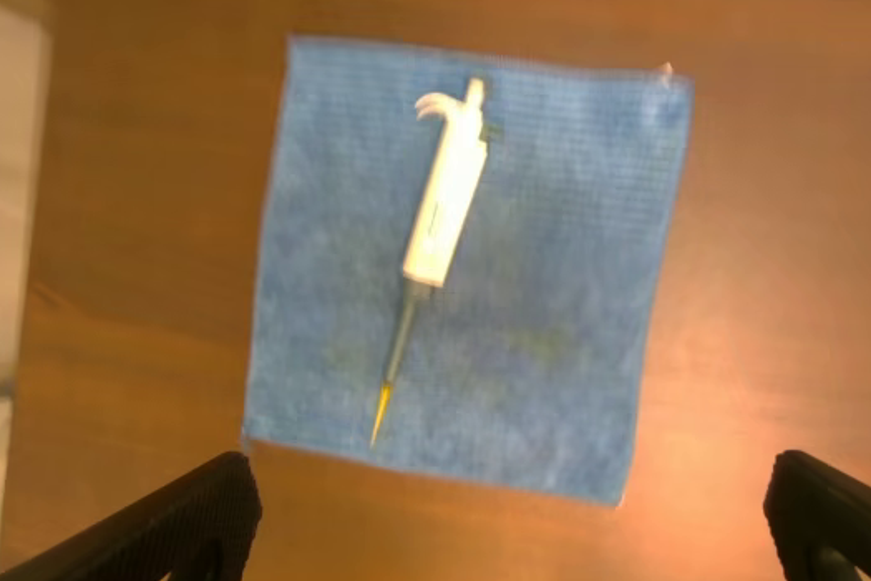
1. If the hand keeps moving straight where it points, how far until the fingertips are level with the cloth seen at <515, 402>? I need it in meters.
around 0.242 meters
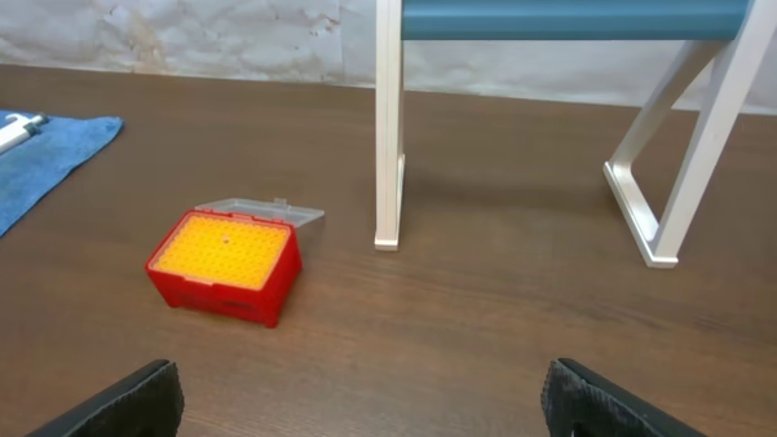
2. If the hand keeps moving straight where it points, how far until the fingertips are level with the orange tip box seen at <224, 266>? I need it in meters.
around 0.251 meters
